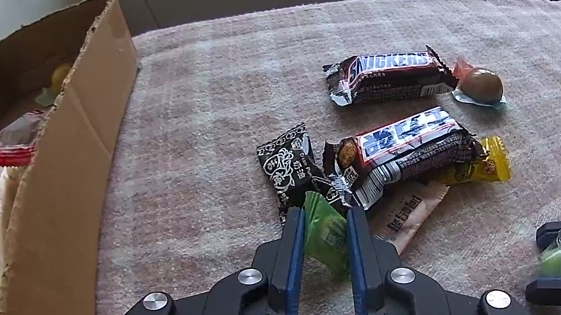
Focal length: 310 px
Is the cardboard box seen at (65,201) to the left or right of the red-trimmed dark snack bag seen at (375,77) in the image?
left
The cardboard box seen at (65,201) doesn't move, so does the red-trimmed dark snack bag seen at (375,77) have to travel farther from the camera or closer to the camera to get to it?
closer
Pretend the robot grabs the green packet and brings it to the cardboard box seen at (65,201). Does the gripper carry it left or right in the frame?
left
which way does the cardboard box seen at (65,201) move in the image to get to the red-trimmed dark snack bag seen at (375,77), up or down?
up
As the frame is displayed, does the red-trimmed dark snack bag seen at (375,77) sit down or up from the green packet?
up
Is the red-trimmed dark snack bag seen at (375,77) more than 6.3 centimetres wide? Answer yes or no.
No
